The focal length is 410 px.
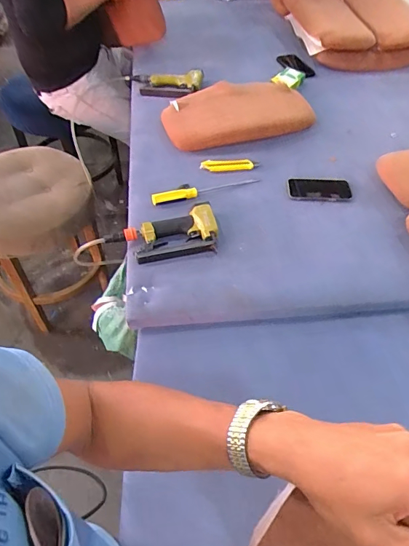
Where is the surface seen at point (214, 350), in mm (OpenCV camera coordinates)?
(21, 167, 879)

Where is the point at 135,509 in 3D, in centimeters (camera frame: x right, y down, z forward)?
(-11.2, 38.5, 66.3)

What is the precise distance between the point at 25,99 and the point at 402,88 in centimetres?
155.8

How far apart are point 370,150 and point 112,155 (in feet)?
5.65

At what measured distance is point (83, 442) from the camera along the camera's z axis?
0.38 metres

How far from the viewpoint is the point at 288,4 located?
166.5cm

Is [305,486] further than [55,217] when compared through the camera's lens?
No

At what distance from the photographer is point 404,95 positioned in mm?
1345

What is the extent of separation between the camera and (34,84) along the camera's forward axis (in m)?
1.73

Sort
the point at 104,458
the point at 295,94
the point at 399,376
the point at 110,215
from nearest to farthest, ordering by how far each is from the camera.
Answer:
the point at 104,458 → the point at 399,376 → the point at 295,94 → the point at 110,215

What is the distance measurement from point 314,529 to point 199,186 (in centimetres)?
87.8

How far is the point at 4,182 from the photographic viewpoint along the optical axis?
1.46m

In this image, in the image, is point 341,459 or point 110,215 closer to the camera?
point 341,459

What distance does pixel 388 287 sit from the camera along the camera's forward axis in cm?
89.1

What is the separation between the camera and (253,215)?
99.1 cm

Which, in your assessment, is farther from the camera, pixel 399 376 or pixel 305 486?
pixel 399 376

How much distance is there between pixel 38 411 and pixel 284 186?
2.875ft

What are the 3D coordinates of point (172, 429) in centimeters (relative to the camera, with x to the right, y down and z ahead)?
(-2.7, 13.4, 35.1)

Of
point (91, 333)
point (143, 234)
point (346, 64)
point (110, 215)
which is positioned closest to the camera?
point (143, 234)

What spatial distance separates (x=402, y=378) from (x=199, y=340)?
1.354ft

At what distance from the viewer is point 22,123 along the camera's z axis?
75.74 inches

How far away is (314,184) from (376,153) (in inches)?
11.15

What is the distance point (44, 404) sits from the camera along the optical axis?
0.32 metres
